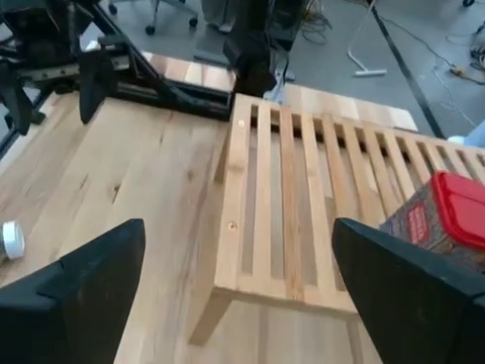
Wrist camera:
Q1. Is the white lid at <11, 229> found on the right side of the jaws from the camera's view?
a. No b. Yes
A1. a. No

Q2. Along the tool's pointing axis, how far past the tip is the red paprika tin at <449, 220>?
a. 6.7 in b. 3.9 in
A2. b. 3.9 in

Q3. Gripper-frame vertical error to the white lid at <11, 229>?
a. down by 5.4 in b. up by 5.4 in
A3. a. down by 5.4 in

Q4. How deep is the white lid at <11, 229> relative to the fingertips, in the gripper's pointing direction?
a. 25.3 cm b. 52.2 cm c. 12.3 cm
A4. a. 25.3 cm

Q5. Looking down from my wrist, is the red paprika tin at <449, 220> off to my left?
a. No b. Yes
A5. a. No

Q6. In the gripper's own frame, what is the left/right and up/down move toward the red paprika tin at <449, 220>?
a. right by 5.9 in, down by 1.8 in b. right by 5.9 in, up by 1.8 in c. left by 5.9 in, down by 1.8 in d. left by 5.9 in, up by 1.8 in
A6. a. right by 5.9 in, down by 1.8 in

